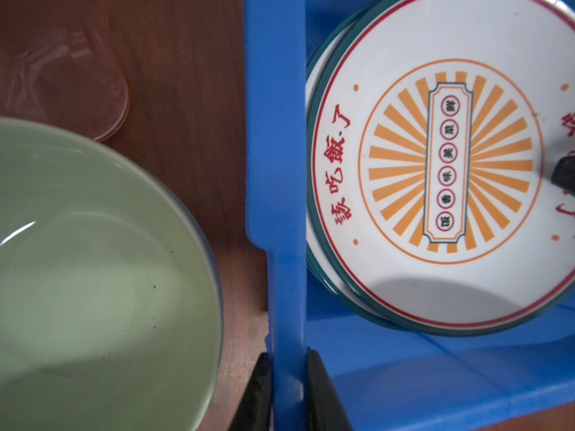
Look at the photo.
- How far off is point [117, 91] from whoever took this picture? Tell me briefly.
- Seen from the camera, point [117, 91] lies at a depth of 15.6 cm.
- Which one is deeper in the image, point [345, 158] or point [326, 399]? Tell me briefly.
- Comparing point [345, 158] and point [326, 399], the more distant object is point [345, 158].
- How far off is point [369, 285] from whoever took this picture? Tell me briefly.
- The camera is separated from point [369, 285] by 15.3 cm.
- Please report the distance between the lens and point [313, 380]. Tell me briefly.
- The estimated depth of point [313, 380] from the camera is 7.4 cm.
